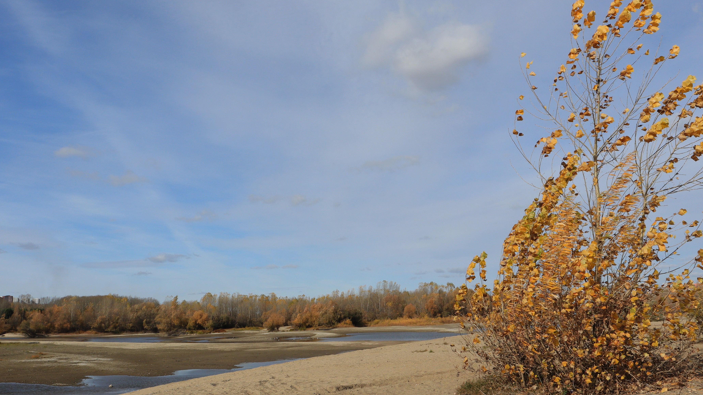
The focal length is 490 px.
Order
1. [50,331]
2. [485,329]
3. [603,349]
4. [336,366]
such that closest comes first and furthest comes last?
1. [603,349]
2. [485,329]
3. [336,366]
4. [50,331]

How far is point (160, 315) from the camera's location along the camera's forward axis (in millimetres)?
68270

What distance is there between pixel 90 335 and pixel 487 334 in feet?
219

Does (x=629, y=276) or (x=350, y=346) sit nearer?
(x=629, y=276)

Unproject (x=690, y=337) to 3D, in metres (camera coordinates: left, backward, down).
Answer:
(-4.53, -6.92, 1.86)

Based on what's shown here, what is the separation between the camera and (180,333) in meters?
63.9

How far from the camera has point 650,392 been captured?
695 cm

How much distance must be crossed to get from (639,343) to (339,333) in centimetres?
4696

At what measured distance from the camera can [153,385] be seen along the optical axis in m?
17.4

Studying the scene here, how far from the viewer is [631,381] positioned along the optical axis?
725 centimetres

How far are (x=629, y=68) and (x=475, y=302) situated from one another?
14.4ft

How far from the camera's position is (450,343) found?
1821 centimetres

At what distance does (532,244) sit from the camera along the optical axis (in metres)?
7.69

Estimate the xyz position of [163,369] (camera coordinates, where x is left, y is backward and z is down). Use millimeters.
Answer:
(8693, -22266, 7880)

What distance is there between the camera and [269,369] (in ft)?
51.5

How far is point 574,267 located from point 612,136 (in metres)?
2.17

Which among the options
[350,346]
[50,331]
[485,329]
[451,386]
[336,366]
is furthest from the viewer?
[50,331]

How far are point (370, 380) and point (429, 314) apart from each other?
220ft

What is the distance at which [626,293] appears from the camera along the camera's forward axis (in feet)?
23.1

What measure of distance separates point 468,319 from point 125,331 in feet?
231

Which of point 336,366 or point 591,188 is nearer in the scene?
point 591,188

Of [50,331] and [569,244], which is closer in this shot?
[569,244]

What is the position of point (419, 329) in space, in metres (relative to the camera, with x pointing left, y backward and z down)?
(-7.34, -55.05, 14.46)
